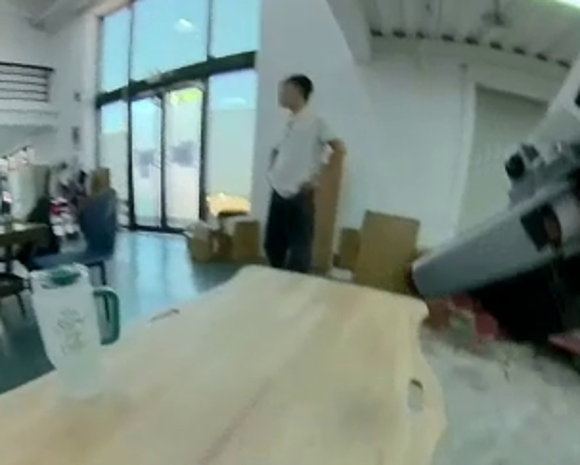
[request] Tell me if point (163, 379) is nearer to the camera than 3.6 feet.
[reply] Yes.
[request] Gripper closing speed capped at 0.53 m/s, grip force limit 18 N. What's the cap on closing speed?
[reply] 0.53 m/s
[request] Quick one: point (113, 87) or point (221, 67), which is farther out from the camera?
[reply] Point (113, 87).
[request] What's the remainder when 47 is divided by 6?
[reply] The remainder is 5, since 6 times 7 is 42.
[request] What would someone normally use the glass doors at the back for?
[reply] They're for going in and out of the building.
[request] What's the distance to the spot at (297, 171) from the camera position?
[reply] 6.6 feet.
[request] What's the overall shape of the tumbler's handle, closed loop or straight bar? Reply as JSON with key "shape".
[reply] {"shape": "closed loop"}
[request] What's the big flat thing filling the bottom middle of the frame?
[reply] a wooden tabletop
